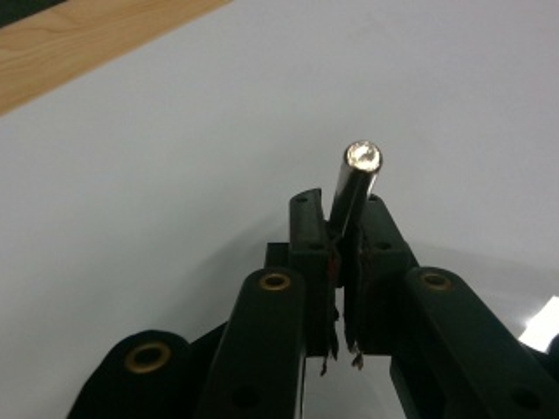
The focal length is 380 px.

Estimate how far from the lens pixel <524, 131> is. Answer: 16.6cm from the camera.
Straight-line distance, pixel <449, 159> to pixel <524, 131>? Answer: Straight line: 4.2cm.
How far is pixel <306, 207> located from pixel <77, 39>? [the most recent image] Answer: approx 19.8cm
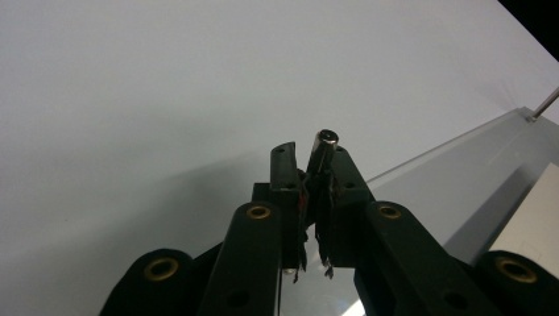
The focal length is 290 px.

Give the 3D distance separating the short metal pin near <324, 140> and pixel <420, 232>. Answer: Roughly 3.4cm.
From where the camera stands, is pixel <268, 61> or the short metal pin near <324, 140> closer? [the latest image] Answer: The closer one is the short metal pin near <324, 140>.
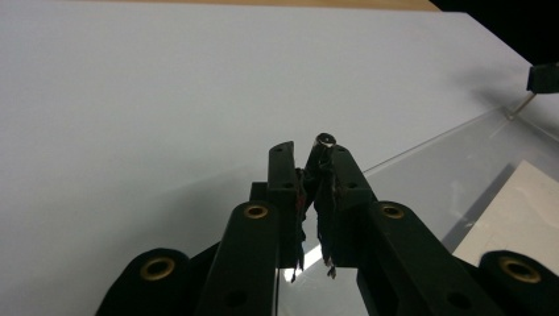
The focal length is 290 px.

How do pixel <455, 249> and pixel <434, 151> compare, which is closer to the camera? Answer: That's pixel <455, 249>.
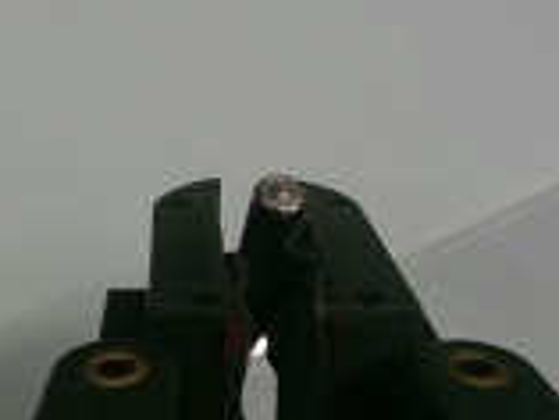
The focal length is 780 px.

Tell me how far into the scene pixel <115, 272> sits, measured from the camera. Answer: Approximately 15.7cm.
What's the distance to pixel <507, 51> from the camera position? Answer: I'd estimate 23.6cm.
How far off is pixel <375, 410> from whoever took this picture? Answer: It's about 8.1cm away.
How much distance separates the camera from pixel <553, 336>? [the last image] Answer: Looks like 17.1cm.
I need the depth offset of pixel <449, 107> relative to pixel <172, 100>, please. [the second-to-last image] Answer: About 10.9cm.
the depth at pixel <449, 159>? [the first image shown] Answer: The depth is 15.8cm.
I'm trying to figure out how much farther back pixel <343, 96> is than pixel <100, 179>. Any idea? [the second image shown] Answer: Pixel <343, 96> sits 8.2cm further back.
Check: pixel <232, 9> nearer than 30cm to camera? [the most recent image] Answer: yes
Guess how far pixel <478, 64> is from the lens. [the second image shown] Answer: I'd say 31.2cm.
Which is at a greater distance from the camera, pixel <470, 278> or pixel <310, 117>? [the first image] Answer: Pixel <310, 117>, by depth.
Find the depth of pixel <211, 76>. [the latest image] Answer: Looks like 20.2cm.
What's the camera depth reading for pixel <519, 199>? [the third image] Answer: Somewhere near 21.8cm.
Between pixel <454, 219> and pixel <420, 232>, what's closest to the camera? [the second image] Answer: Pixel <420, 232>, by the look of it.
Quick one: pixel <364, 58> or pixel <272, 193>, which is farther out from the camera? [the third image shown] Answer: pixel <364, 58>
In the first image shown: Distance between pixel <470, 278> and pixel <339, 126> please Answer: ~8.2cm
